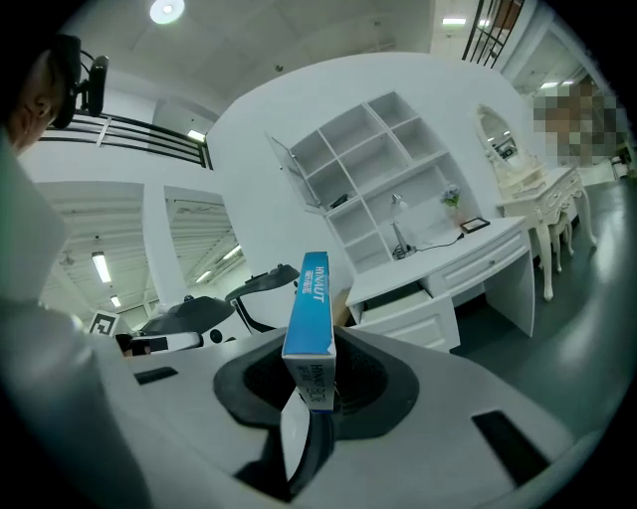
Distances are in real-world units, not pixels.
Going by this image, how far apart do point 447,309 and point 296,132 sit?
1.764 metres

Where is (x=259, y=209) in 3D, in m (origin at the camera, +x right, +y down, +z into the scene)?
(-0.633, -0.486, 1.540)

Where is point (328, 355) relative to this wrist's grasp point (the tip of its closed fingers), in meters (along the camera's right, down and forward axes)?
(0.013, -0.001, -0.039)

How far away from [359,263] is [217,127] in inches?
114.84

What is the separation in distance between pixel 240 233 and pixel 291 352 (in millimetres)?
1882

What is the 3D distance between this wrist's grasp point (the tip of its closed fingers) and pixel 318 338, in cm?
3.1

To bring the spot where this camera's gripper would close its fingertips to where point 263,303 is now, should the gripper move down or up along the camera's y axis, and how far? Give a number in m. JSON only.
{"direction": "down", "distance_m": 0.251}

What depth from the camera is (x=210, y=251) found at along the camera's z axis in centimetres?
384.4

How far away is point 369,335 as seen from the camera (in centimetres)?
8.2

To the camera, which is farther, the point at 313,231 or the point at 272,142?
the point at 313,231

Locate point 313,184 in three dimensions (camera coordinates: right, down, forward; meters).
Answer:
(-0.036, -0.568, 1.161)

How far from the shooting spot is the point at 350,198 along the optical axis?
1088 mm

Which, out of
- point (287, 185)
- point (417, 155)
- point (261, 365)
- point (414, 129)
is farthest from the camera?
point (287, 185)

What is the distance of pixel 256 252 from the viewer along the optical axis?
5.328 feet

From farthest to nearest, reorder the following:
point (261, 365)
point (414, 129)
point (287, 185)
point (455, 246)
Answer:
point (287, 185) → point (414, 129) → point (455, 246) → point (261, 365)

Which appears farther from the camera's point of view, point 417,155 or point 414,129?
point 417,155

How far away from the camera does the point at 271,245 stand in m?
1.536

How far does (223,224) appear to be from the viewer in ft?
9.724

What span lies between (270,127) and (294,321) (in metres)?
2.008

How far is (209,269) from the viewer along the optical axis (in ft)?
15.046

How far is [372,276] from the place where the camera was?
0.884m

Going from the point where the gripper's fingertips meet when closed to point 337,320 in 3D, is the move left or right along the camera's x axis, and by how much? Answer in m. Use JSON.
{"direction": "right", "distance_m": 0.113}

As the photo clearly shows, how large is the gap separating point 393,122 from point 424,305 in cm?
133.3

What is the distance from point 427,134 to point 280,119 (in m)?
1.454

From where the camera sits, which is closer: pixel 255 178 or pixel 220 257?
pixel 255 178

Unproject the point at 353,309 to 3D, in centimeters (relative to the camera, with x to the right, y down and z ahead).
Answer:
(18.0, 27.7, 70.4)

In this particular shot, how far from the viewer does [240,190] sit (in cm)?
161.7
